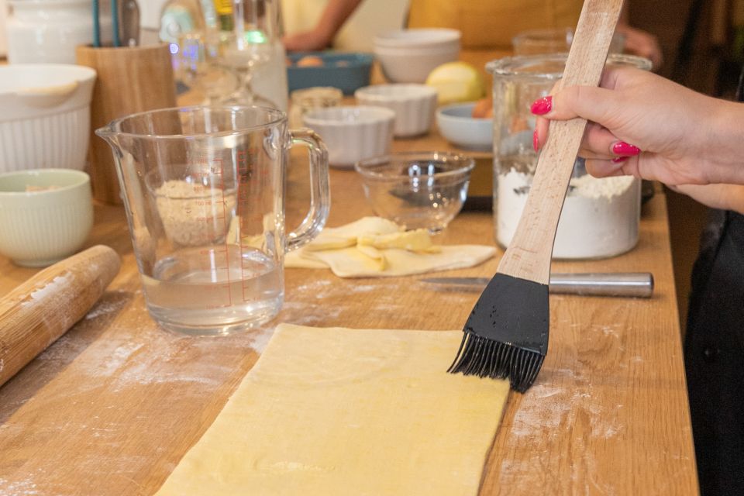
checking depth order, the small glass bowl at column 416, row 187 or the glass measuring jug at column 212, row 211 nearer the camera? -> the glass measuring jug
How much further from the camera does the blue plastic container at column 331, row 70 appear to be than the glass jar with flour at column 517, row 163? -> 60.8 cm
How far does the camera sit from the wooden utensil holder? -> 117.7 cm
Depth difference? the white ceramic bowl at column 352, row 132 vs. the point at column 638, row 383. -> 43.0 cm
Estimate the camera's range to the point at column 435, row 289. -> 100.6 cm
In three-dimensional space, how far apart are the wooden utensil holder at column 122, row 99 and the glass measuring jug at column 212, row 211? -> 31.0 cm
